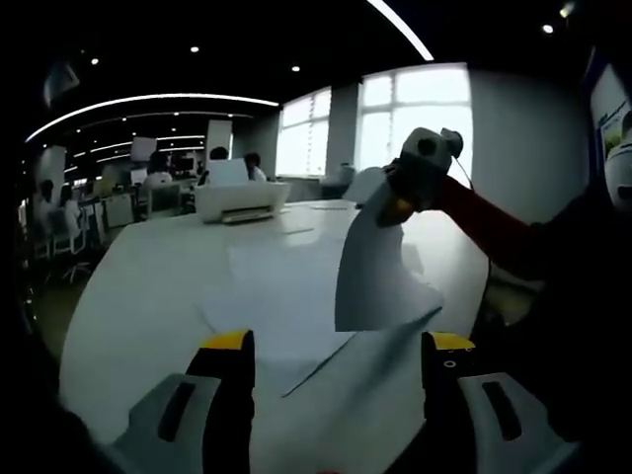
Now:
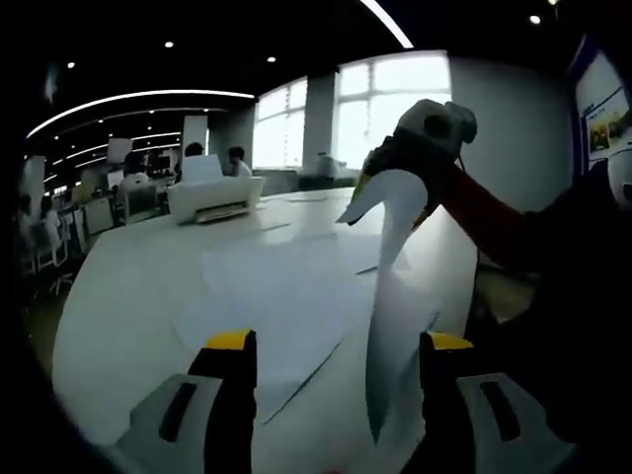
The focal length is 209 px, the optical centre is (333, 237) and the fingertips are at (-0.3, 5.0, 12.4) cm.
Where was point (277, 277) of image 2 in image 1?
[301, 275]
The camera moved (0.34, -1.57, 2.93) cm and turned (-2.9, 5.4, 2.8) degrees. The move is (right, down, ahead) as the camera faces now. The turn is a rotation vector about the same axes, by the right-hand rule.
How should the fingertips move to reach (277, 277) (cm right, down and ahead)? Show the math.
Match in image 1: (301, 275)
Lens distortion: too large to triangulate
Depth by eye ≈ 35.8 cm
Right of the camera ≈ -9.8 cm
Down from the camera ≈ 7.2 cm
Offset = (right, down, depth) − fingertips = (-9.8, 7.2, 35.8) − (-0.3, 5.0, 12.4) = (-9.5, 2.2, 23.4) cm
Between the fingers? no
